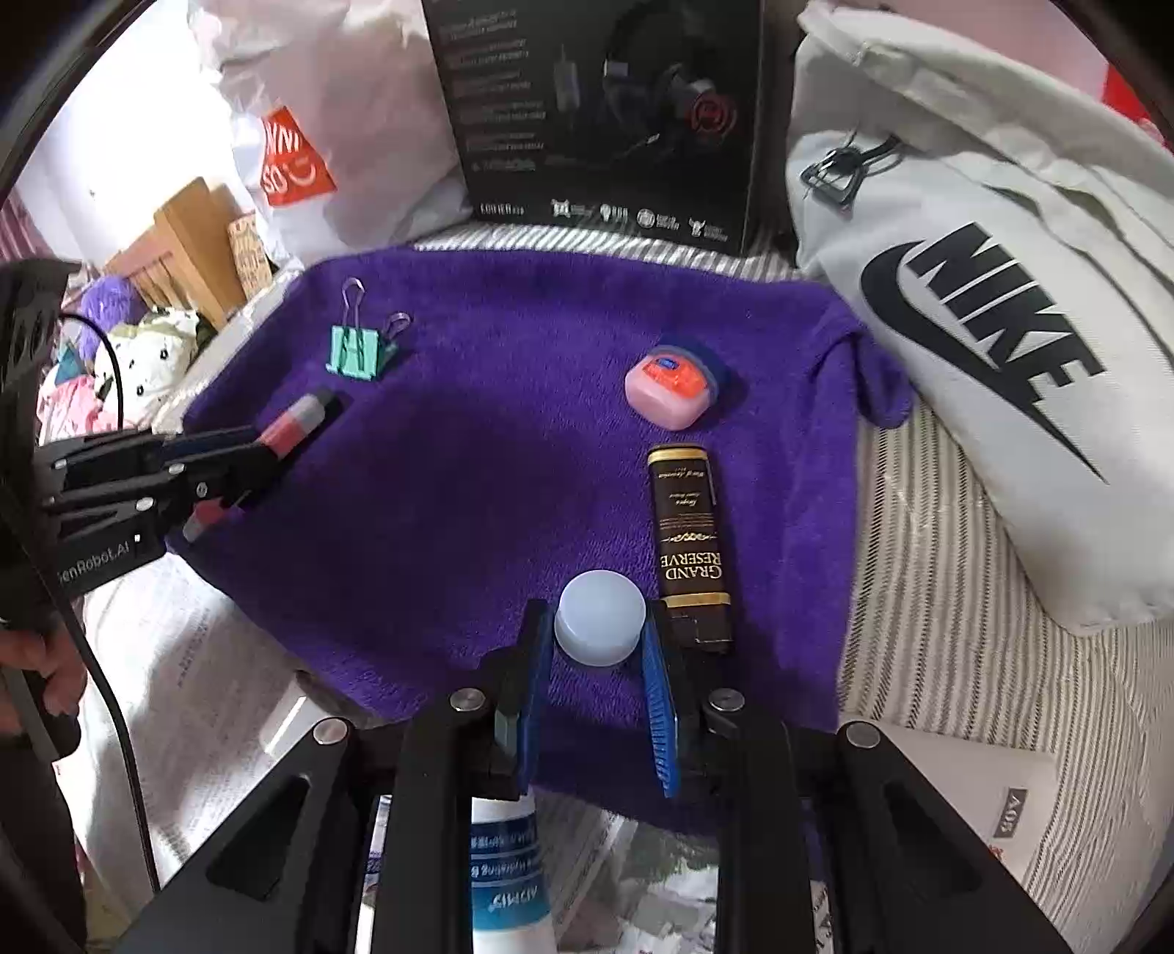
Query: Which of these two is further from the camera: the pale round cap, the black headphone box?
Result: The black headphone box, it's more distant.
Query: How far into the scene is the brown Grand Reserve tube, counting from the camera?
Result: Close to 14.2 cm.
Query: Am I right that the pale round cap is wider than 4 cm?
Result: no
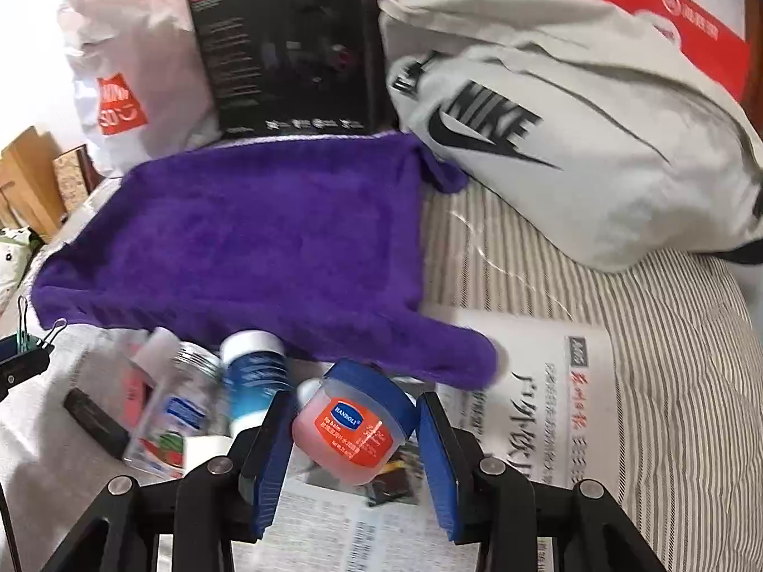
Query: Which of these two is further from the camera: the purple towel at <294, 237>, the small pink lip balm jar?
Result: The purple towel, it's more distant.
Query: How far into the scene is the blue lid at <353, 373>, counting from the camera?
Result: Close to 11.2 cm.
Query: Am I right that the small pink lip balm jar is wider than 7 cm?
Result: no
